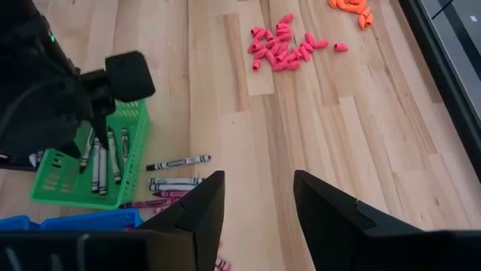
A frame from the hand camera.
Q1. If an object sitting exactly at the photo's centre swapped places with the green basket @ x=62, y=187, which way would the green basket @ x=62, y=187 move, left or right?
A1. right

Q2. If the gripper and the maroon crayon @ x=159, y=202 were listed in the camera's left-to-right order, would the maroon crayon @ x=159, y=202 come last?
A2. no

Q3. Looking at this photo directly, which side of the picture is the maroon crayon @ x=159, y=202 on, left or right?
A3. left

